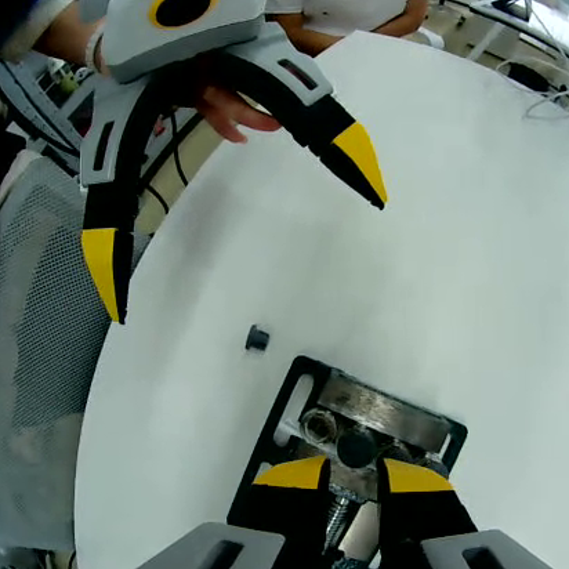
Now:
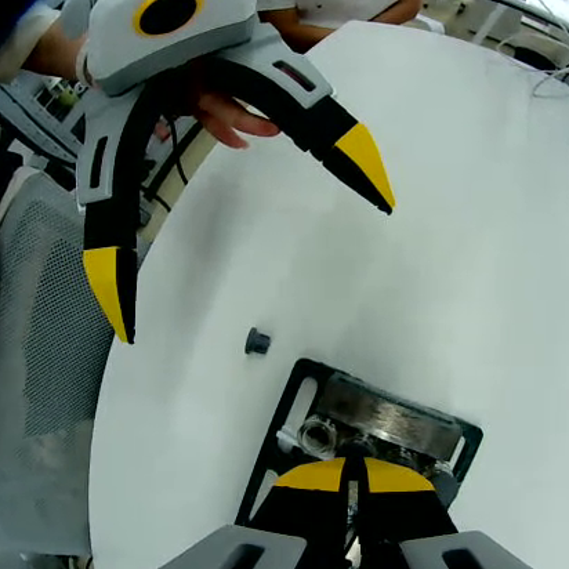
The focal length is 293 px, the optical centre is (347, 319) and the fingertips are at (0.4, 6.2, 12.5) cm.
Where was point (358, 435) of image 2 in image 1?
[356, 427]
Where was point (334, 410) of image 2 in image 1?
[335, 403]
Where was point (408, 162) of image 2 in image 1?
[402, 167]
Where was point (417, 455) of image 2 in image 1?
[410, 446]
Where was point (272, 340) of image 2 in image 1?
[271, 337]
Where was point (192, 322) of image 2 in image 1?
[188, 316]
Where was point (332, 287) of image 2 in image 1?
[326, 286]
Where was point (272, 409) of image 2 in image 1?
[270, 403]
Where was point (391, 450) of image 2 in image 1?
[386, 442]
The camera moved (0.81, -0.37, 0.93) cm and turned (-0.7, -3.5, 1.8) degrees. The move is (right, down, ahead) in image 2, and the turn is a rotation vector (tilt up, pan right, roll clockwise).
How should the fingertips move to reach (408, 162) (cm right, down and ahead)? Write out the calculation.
Same point in image 1: (402, 167)
Lens distortion: too large to triangulate
Estimated depth ≈ 22.5 cm
Right of the camera ≈ 5.3 cm
Down from the camera ≈ -13.7 cm
From the fingertips = (right, down, depth) − fingertips = (5.3, -13.7, 22.5) − (0.4, 6.2, 12.5) = (4.9, -19.9, 10.0) cm
Between the fingers? no
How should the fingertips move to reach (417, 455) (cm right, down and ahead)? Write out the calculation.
Same point in image 1: (410, 446)
Lens distortion: too large to triangulate
Estimated depth ≈ 13.9 cm
Right of the camera ≈ 3.7 cm
Down from the camera ≈ 7.1 cm
From the fingertips = (right, down, depth) − fingertips = (3.7, 7.1, 13.9) − (0.4, 6.2, 12.5) = (3.3, 0.9, 1.4) cm
Between the fingers? maybe
